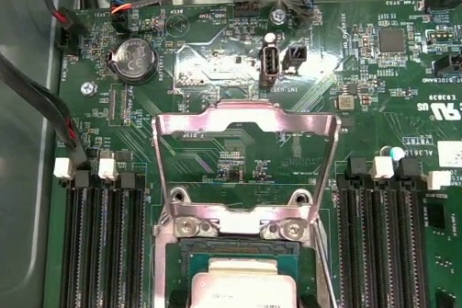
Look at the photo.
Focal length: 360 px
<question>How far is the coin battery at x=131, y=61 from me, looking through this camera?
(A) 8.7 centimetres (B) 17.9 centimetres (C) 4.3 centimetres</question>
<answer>(B)</answer>
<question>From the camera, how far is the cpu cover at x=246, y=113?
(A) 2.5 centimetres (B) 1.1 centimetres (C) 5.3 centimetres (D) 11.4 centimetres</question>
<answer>(D)</answer>
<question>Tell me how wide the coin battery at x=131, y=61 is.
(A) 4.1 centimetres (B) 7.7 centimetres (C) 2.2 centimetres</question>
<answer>(C)</answer>
